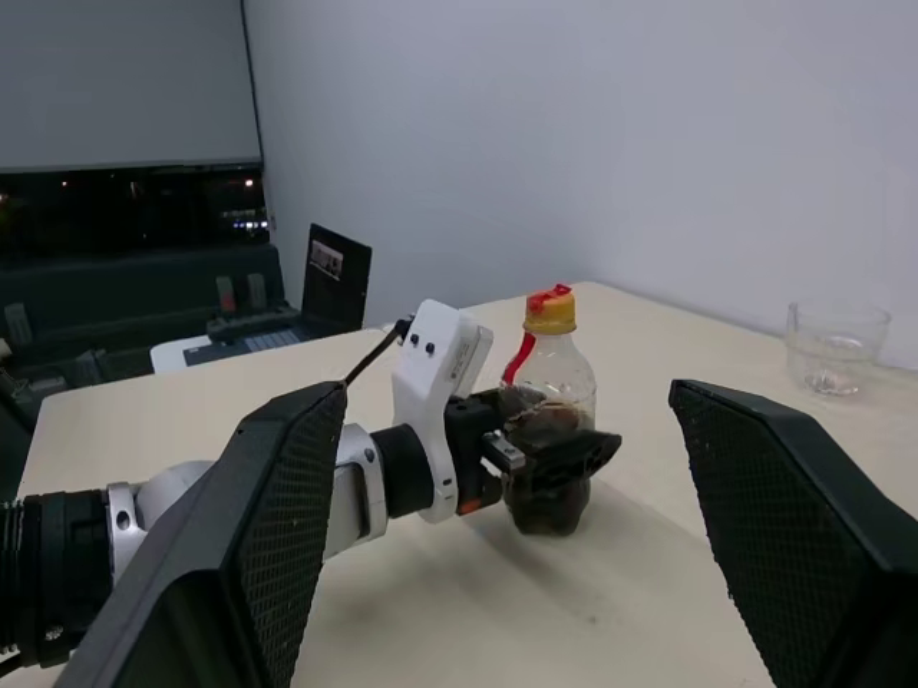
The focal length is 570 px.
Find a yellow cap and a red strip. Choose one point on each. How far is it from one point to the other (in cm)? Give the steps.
Yellow cap: at (550, 308), depth ≈ 33.2 cm
Red strip: at (527, 344), depth ≈ 34.4 cm
Gap across the image ≈ 2.4 cm
Depth gap = 34.4 − 33.2 = 1.2 cm
Straight-line distance = √(gap across the image² + depth gap²) = √(2.4² + 1.2²) = 2.7 cm
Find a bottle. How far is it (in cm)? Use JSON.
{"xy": [550, 380], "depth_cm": 33.4}
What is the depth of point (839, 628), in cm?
6.1
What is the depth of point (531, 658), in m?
0.296
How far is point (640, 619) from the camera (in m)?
0.317
